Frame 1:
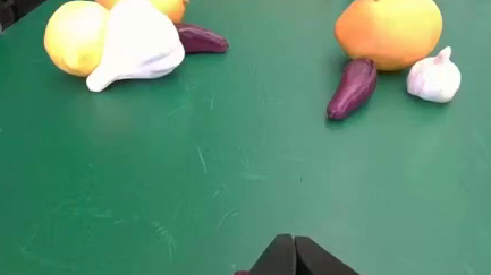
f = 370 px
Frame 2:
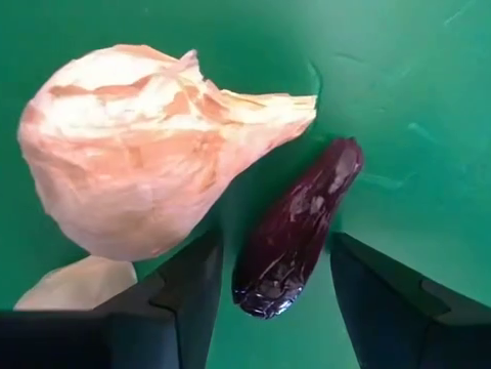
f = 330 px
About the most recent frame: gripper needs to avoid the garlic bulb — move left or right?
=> Right.
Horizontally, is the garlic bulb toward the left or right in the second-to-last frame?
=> Right.
